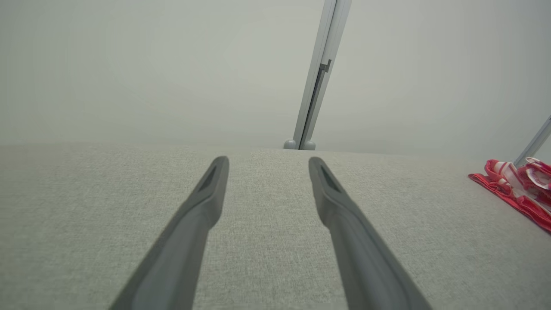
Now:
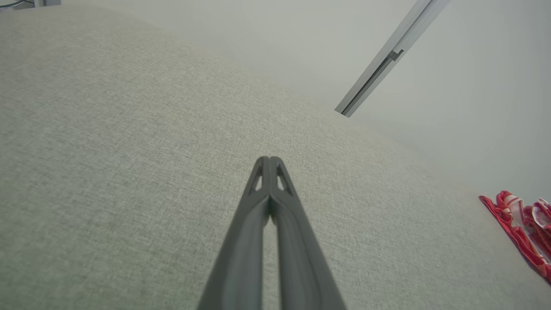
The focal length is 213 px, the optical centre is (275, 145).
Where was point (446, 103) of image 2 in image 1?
[393, 90]
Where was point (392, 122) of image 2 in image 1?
[353, 126]
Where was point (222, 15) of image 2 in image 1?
[141, 94]
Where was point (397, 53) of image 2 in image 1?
[326, 64]
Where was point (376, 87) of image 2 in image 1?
[322, 102]
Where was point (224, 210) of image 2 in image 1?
out of view
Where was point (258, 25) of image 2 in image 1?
[181, 90]
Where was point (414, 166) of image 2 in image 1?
[388, 182]
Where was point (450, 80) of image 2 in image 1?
[386, 68]
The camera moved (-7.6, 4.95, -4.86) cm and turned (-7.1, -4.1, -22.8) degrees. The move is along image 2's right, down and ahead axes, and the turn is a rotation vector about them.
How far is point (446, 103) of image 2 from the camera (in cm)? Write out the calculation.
In image 1: (393, 90)
Lens distortion: small
With the camera's turn undone = (393, 90) rotated by (7.1, 4.1, 22.8) degrees = (436, 116)
Parallax in y = 116 − 103 = 13 px
Pixels from centre = 116 − 145 = -29 px
Depth = (focal length × move down − pixels from centre × move ahead) / parallax = (213 × 4.95 − (-29) × (-4.86)) / 13 = (1054.35 − 140.94) / 13 = 913.41 / 13 = 70.3 cm
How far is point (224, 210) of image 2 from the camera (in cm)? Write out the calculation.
In image 1: out of view, so can't triangulate
Depth ≈ 16.2 cm
